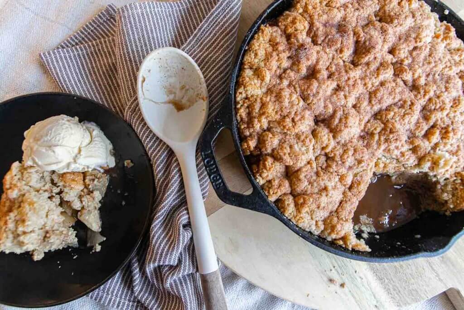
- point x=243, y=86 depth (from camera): 16.3 inches
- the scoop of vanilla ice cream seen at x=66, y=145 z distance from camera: 18.3 inches
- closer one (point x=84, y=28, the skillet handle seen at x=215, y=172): the skillet handle seen at x=215, y=172
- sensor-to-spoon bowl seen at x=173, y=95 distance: 18.5 inches
